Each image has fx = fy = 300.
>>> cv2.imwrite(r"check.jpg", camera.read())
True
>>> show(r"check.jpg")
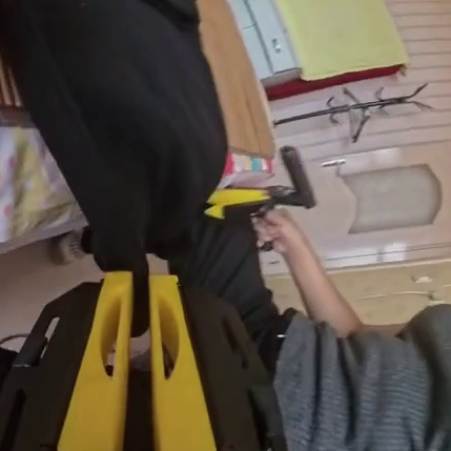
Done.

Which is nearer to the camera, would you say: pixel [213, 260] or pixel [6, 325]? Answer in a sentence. That's pixel [213, 260].
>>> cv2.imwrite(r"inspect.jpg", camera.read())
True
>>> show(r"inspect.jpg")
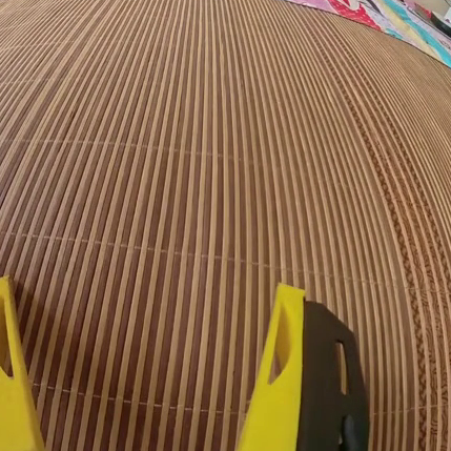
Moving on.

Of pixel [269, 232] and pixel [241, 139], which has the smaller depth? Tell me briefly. Pixel [269, 232].
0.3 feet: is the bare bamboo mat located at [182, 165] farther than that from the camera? Yes.
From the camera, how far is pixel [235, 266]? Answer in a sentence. Pixel [235, 266] sits about 0.6 feet away.
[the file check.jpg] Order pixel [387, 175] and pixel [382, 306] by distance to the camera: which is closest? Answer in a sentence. I'd say pixel [382, 306].
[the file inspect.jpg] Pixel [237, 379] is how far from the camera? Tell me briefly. Roughly 0.5 feet from the viewpoint.
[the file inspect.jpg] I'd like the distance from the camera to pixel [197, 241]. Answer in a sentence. Pixel [197, 241] sits about 0.6 feet away.
